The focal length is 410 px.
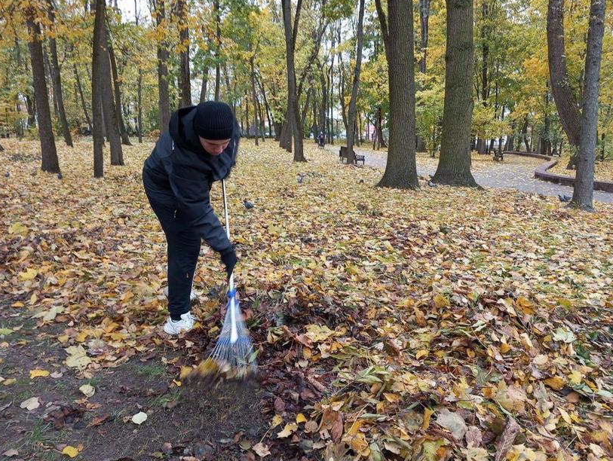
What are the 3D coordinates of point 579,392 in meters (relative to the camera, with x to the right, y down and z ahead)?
(1.71, 1.02, 2.54)

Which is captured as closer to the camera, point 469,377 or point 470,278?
point 469,377

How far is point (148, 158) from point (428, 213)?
536 centimetres

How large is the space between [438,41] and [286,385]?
26.6 metres

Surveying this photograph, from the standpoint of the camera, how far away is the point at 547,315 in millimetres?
3241

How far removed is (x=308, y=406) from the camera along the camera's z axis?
2335mm

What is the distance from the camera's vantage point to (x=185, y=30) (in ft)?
34.1

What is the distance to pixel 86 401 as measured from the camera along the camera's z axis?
2415 millimetres

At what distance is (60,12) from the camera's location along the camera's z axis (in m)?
8.72

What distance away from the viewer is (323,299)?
342 cm

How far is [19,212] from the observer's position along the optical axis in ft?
20.1

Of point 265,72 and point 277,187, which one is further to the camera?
point 265,72

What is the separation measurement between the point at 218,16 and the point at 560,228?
1005 centimetres

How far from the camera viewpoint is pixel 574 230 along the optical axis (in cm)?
640

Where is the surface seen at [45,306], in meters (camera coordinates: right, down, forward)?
(-2.18, 0.64, 3.42)

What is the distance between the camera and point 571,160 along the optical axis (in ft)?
52.0

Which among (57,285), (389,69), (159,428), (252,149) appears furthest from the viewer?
(252,149)

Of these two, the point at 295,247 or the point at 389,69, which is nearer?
the point at 295,247

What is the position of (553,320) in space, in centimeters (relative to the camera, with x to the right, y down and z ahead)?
(197, 72, 323)

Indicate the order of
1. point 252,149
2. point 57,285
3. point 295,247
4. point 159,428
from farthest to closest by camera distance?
point 252,149 > point 295,247 > point 57,285 > point 159,428

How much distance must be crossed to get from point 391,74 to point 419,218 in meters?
4.30

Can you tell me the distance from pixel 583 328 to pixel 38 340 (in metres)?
4.19

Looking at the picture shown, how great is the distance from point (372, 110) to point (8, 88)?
27203 millimetres
